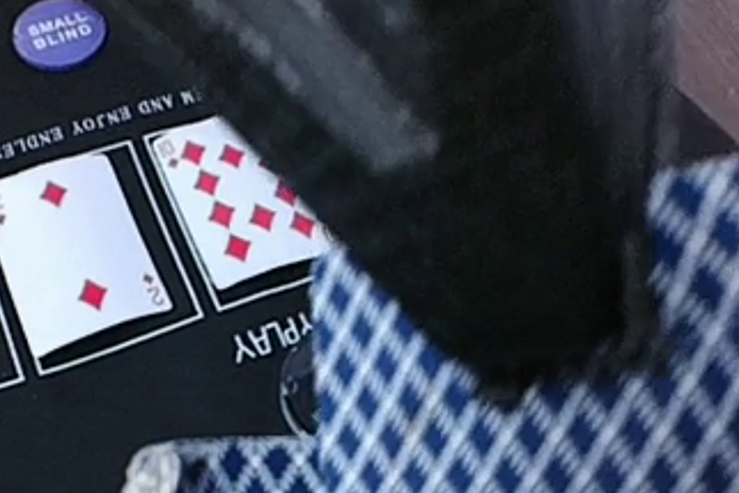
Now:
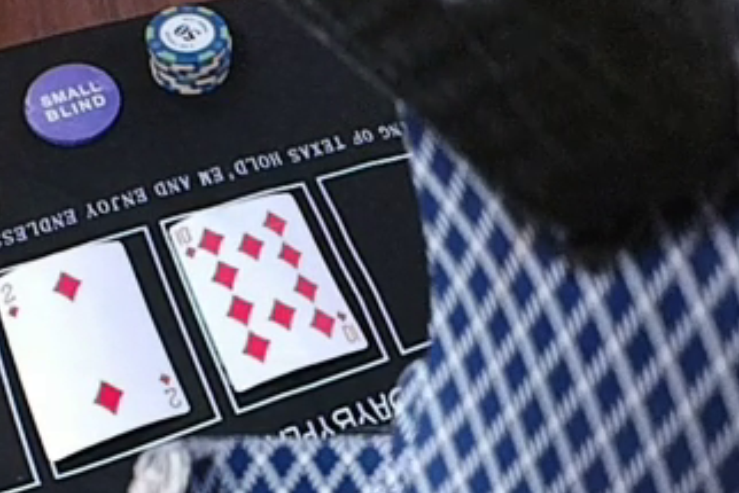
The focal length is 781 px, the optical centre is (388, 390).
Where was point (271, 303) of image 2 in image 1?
[252, 208]
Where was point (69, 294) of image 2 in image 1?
[55, 201]
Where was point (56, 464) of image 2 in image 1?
[40, 360]
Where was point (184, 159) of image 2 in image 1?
[167, 80]
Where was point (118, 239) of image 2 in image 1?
[103, 152]
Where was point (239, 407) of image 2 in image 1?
[221, 304]
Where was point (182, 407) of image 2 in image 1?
[164, 304]
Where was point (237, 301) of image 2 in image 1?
[219, 206]
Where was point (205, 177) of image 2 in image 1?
[187, 96]
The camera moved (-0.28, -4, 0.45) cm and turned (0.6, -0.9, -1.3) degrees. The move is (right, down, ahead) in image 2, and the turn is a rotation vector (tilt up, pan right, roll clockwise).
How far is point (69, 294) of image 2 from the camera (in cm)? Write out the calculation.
Same point in image 1: (55, 201)
Lens distortion: too large to triangulate
Depth by eye ≈ 29.9 cm
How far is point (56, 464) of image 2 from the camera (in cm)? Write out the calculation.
Same point in image 1: (40, 360)
Lens distortion: too large to triangulate
Depth by eye ≈ 27.9 cm
